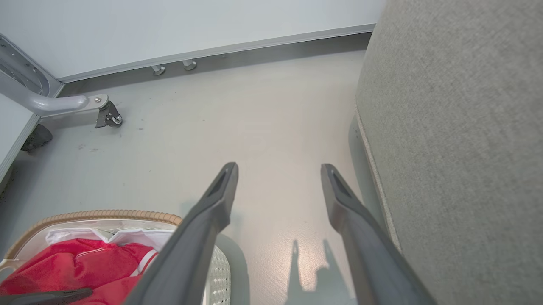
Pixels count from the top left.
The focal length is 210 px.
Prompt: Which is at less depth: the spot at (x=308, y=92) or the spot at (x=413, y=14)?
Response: That would be the spot at (x=413, y=14).

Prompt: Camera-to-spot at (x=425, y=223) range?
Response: Maybe 6.4 inches.

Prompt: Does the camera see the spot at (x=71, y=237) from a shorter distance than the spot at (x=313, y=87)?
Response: Yes

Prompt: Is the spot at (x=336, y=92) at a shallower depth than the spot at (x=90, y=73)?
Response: Yes

